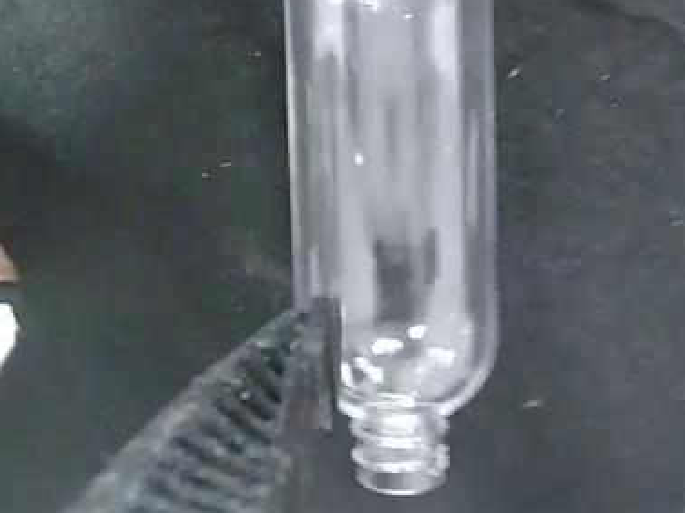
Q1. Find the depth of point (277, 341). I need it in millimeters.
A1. Roughly 119 mm.

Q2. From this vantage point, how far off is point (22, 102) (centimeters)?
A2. Roughly 19.7 cm.

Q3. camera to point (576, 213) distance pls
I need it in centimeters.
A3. Roughly 18.9 cm.

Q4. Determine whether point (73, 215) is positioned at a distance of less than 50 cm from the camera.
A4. Yes.

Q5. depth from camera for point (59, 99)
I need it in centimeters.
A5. Roughly 19.6 cm.

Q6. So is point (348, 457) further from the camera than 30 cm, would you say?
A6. No.

